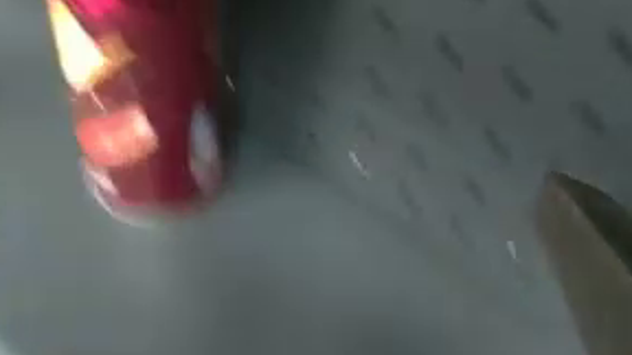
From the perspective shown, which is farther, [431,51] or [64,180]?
[64,180]

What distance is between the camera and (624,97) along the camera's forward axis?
0.223 meters

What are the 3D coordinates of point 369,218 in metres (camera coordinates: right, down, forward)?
(0.022, 0.018, 0.318)

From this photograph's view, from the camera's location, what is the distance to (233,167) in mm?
332

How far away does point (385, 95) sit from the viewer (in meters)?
0.279

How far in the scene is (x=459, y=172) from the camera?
27.8 centimetres

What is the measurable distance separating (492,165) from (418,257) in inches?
2.28

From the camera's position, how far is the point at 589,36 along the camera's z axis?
219mm

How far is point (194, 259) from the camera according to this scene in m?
0.298

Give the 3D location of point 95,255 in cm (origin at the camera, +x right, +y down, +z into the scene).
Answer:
(-9.4, 3.3, 29.6)

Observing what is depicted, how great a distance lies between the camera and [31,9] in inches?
16.07

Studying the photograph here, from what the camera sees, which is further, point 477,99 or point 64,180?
point 64,180

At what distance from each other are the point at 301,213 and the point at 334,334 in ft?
0.197

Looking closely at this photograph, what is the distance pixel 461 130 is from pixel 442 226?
0.049 metres

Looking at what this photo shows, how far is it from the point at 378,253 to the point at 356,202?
0.027m

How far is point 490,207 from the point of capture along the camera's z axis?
0.911 ft

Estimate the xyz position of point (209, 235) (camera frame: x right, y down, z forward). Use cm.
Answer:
(-4.7, 2.5, 30.7)

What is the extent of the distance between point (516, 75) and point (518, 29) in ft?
0.054

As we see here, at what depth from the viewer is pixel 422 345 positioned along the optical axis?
0.279 metres

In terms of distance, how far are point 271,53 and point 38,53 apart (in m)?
0.155
